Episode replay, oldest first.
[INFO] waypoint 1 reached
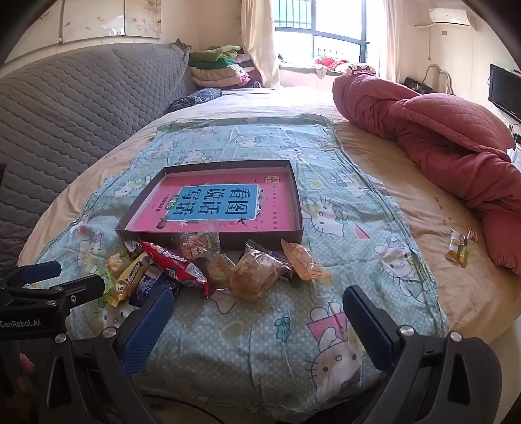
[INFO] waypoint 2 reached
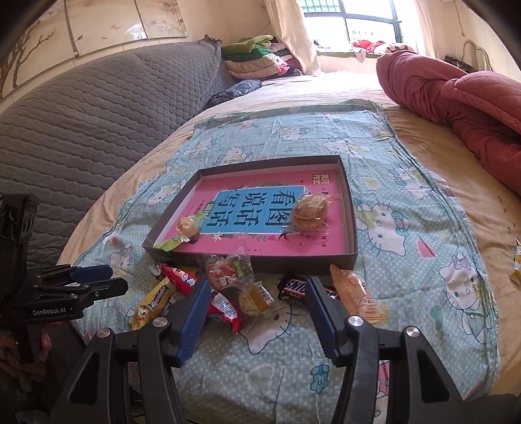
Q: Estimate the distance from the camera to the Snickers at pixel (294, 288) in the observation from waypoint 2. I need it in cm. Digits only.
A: 19.9
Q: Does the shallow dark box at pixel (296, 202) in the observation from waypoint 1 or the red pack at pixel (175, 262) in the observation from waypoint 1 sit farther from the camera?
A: shallow dark box
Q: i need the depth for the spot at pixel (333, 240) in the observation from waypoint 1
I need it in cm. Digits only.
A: 29.4
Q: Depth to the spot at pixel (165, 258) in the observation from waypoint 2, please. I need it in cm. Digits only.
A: 28.1
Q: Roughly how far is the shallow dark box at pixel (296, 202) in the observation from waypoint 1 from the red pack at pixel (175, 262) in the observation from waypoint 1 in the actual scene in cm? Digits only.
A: 20.5
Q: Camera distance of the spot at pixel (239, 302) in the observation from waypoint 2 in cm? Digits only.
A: 19.8
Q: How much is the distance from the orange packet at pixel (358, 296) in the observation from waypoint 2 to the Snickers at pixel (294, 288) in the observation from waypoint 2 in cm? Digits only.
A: 6.8
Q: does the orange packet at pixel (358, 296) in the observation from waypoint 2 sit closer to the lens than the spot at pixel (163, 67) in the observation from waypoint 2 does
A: Yes
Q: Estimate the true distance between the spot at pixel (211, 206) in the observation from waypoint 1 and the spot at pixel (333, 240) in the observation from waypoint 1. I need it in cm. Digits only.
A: 21.8
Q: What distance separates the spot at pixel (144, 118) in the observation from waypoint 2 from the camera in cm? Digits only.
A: 77.3
